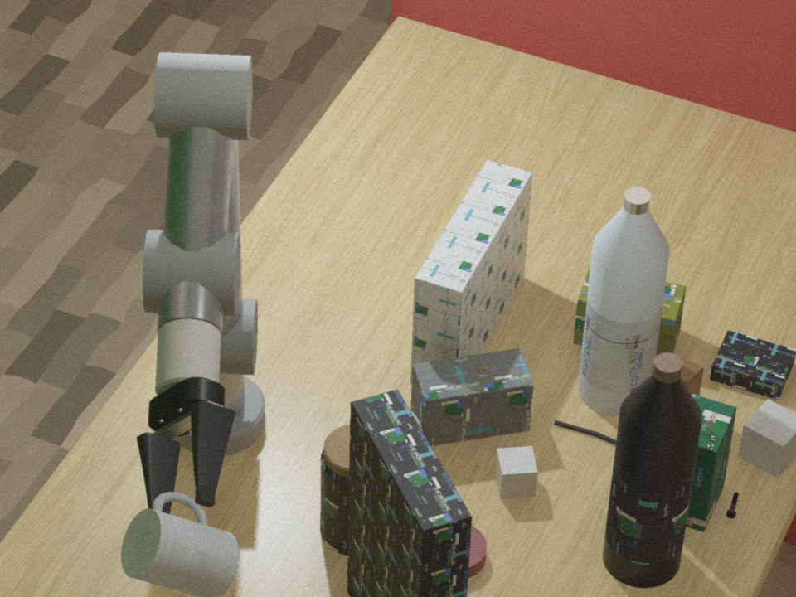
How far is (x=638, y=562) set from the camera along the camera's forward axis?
111.66 inches

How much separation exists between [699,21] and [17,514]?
133.9 centimetres

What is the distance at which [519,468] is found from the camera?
9.631 feet

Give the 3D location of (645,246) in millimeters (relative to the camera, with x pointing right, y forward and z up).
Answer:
(279, 2893, 58)

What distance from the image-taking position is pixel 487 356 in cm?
301.4

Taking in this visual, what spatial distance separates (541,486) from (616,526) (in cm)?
17.1

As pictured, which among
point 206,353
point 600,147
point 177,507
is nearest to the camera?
point 206,353

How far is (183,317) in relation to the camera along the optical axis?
2647 mm

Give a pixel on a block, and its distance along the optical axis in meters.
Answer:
(516, 472), 2.932 meters

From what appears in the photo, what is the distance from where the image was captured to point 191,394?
2593 mm

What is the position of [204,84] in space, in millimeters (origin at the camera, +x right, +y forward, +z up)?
(-199, 2631, 220)

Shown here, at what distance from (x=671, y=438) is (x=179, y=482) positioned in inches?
23.75

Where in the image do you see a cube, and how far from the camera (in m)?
[769, 439], 2.962 m

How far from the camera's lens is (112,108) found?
4703 mm

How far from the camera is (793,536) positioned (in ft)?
12.970

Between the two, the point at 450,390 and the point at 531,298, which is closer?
the point at 450,390

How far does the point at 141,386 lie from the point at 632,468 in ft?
2.141

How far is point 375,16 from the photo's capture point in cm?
492.4

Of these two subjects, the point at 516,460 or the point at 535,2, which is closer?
the point at 516,460
